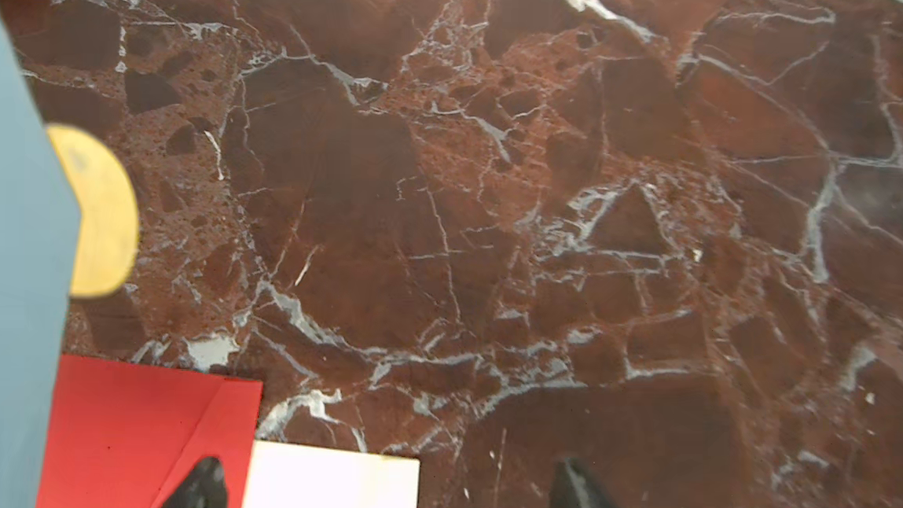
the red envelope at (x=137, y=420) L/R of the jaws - Left
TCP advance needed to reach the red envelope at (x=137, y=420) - 0.093 m
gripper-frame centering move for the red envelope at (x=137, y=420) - Left by 0.105 m, then down by 0.096 m
